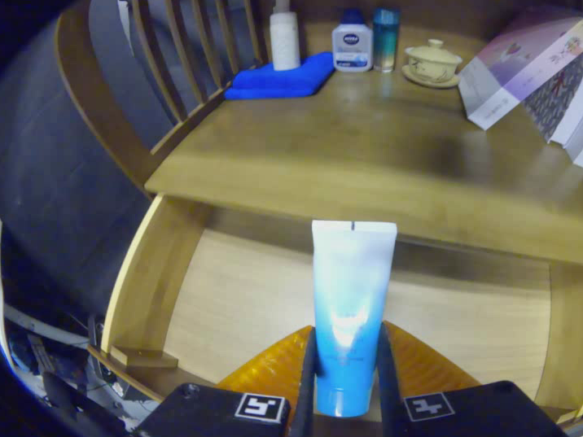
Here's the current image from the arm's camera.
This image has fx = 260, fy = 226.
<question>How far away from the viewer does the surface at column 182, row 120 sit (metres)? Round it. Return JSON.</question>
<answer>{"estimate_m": 0.30}</answer>
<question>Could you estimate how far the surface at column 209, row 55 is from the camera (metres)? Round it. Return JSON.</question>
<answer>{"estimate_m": 0.29}</answer>
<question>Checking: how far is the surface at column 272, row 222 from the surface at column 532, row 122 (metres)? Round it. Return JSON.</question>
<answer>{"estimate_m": 0.41}</answer>
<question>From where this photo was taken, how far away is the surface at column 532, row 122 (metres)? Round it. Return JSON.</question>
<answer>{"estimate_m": 0.22}</answer>
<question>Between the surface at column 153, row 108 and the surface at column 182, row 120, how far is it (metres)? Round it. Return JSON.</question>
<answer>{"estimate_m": 0.90}</answer>
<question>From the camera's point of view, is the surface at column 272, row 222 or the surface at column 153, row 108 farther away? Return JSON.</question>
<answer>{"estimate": "surface at column 153, row 108"}</answer>
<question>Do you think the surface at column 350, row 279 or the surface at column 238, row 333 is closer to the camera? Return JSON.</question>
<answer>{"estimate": "surface at column 350, row 279"}</answer>
